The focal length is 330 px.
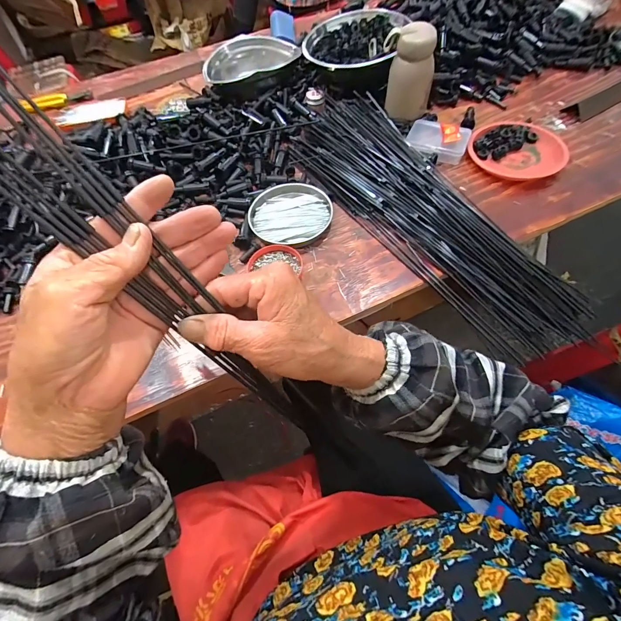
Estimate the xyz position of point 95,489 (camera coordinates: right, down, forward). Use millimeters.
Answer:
(-116, 97, 180)

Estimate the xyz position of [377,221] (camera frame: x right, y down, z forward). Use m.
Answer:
(0.108, -0.143, 0.533)

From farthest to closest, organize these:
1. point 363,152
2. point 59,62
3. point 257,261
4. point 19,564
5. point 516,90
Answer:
1. point 59,62
2. point 516,90
3. point 363,152
4. point 257,261
5. point 19,564

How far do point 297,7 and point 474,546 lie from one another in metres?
2.11

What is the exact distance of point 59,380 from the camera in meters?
0.17

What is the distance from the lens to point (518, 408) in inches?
10.63

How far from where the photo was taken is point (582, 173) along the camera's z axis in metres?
0.56

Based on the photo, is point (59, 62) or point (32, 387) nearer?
point (32, 387)

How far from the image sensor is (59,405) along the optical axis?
17.5 centimetres

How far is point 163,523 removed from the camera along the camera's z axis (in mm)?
217

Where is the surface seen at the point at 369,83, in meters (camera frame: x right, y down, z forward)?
(0.120, -0.459, 0.673)

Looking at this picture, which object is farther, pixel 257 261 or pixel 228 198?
pixel 228 198

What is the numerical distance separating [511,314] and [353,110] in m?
0.47

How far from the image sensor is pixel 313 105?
69.2cm

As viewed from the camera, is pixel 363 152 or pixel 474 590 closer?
pixel 474 590

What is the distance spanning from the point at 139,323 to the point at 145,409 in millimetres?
235

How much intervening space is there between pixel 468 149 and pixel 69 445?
0.69m

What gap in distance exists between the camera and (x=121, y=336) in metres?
0.20

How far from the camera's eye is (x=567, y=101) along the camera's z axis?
657mm

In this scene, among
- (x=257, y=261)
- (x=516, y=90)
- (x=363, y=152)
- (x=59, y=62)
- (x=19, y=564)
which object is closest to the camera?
(x=19, y=564)

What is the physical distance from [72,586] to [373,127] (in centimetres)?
68.3

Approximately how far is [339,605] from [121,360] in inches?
9.02

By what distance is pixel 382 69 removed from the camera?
25.57 inches
